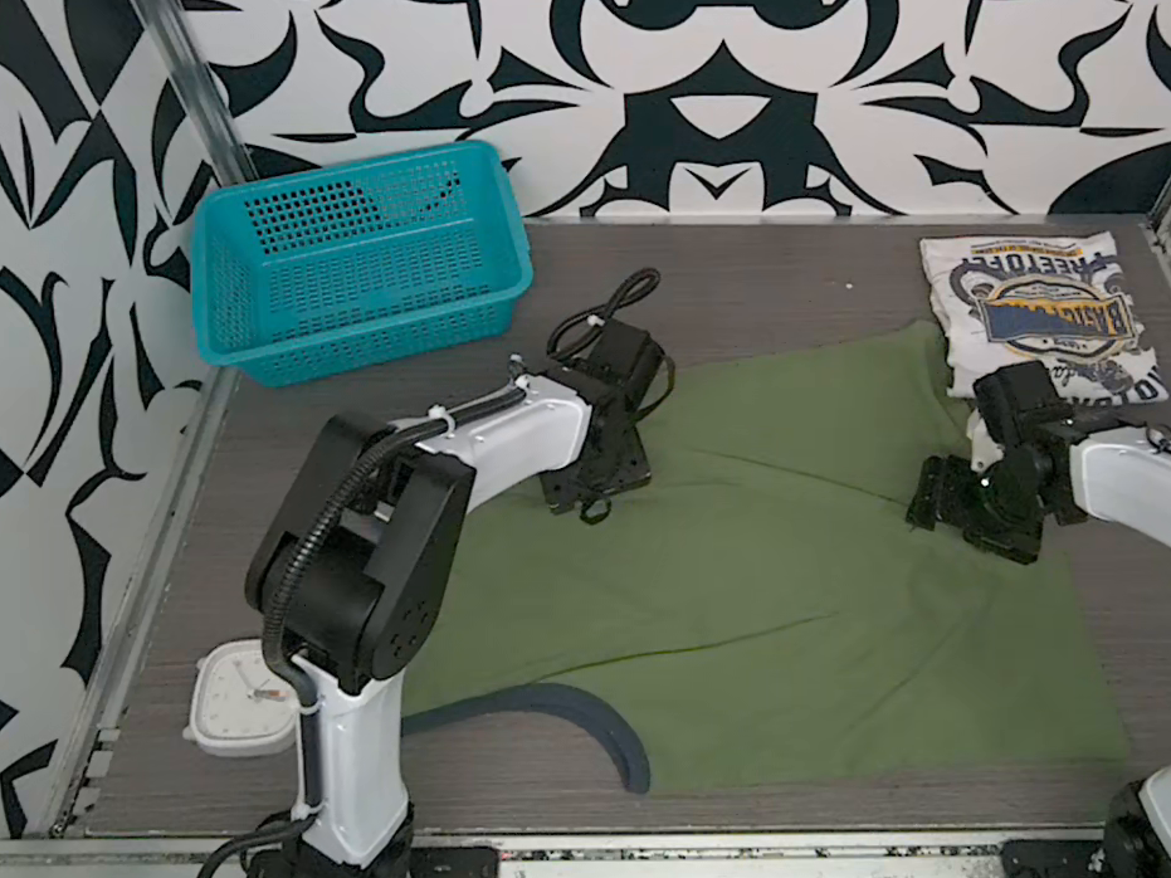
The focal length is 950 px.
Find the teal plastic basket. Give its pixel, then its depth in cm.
(301, 274), 118.3 cm
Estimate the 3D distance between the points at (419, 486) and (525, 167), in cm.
75.0
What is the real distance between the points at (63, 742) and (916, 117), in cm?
111.5
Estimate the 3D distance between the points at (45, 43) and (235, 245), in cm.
33.1
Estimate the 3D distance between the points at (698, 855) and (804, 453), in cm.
39.6
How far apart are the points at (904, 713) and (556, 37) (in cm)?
78.4
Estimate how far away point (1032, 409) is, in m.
0.774
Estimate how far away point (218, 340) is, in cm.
100.7
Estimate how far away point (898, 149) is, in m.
1.203
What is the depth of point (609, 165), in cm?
121.2
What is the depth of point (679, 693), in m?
0.854
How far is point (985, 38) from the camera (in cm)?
108.2
